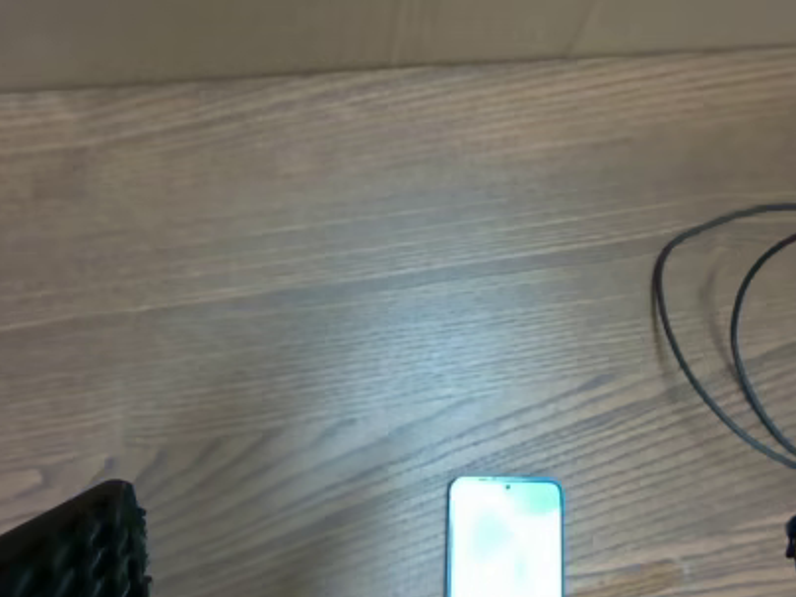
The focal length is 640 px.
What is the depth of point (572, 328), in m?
0.465
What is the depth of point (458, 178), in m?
0.479
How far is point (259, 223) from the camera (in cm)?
44.3
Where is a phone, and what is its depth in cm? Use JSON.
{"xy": [505, 511], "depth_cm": 41.6}
